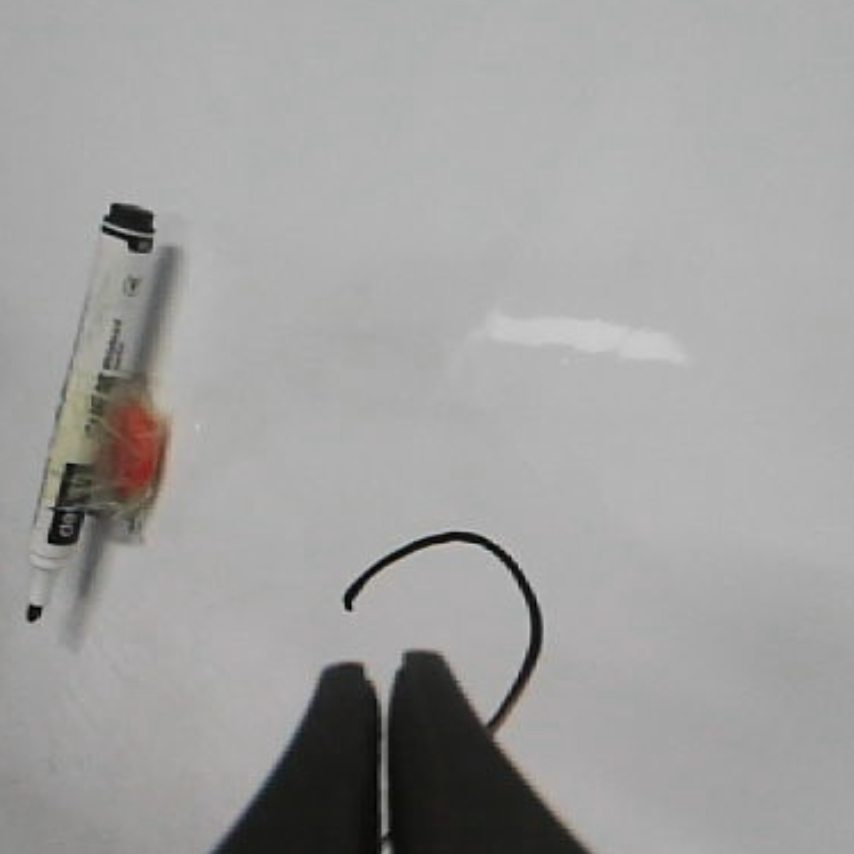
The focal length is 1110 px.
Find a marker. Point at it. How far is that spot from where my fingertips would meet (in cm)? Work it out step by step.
Where the fingertips would meet: at (392, 741), depth ≈ 11.7 cm
Marker: at (97, 414), depth ≈ 34.7 cm
Forward = object depth − fingertip depth = 34.7 − 11.7 = 23.0 cm
Right of the fingertips ≈ -9.0 cm
Down from the fingertips ≈ -3.9 cm
Total distance = √(forward² + right² + down²) = √(23.0² + (-9.0)² + (-3.9)²) = 25.0 cm
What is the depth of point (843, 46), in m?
0.212
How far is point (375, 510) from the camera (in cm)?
29.2
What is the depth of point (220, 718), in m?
0.335
